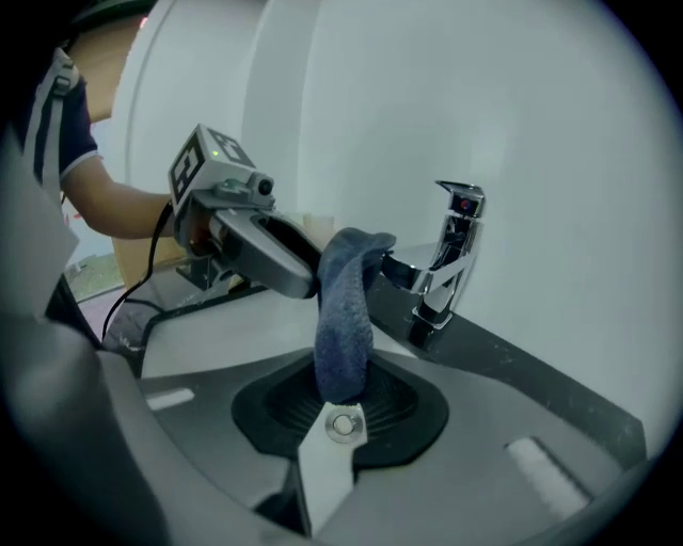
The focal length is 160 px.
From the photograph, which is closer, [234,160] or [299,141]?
[234,160]

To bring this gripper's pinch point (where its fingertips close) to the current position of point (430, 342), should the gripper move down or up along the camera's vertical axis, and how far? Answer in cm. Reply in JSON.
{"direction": "down", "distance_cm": 4.4}

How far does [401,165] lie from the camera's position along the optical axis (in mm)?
253

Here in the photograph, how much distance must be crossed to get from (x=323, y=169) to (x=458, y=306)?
0.46 meters

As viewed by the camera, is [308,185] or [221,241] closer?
[221,241]

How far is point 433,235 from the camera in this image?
246 mm

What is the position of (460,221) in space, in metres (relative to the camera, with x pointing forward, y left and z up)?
(0.147, -0.126, 0.051)

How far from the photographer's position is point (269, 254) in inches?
4.01

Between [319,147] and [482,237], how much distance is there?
46.2cm

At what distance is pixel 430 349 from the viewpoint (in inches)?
6.96

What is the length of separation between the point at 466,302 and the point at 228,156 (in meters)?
0.36

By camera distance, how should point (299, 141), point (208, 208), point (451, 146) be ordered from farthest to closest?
point (299, 141)
point (451, 146)
point (208, 208)

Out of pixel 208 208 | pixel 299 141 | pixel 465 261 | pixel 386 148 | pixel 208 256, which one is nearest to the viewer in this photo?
pixel 208 208

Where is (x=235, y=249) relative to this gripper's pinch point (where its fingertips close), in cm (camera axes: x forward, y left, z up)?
(0.1, 7.4, 6.8)

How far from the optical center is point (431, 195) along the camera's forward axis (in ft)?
0.76

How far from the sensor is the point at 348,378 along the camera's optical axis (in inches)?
3.34

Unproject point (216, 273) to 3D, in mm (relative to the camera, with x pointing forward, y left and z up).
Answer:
(136, 126, -5)

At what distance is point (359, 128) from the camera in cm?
29.2

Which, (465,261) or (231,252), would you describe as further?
(465,261)

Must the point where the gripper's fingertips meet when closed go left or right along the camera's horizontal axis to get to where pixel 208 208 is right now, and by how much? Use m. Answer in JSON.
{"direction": "left", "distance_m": 0.097}

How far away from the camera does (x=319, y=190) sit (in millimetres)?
446

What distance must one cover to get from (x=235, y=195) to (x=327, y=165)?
0.36 metres

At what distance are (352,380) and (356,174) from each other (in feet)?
1.23

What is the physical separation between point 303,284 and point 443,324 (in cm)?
22.1

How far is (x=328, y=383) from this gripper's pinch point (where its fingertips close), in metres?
0.03

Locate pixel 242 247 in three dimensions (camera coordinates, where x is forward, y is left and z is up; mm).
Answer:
(105, 73, 15)

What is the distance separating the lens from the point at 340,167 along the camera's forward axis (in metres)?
0.36
